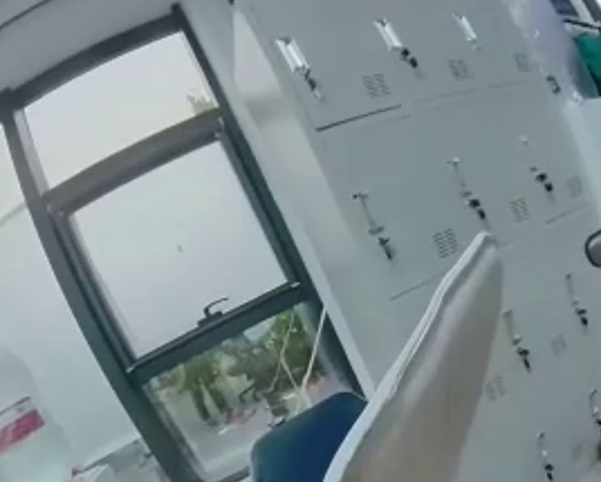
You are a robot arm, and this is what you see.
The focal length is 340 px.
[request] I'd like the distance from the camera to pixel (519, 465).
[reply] 0.80 m.
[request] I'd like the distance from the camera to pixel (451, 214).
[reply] 0.90 m.
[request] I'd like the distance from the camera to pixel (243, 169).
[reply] 1.62 m.
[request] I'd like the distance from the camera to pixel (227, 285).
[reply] 1.53 m.
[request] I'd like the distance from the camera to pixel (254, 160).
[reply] 1.60 m.
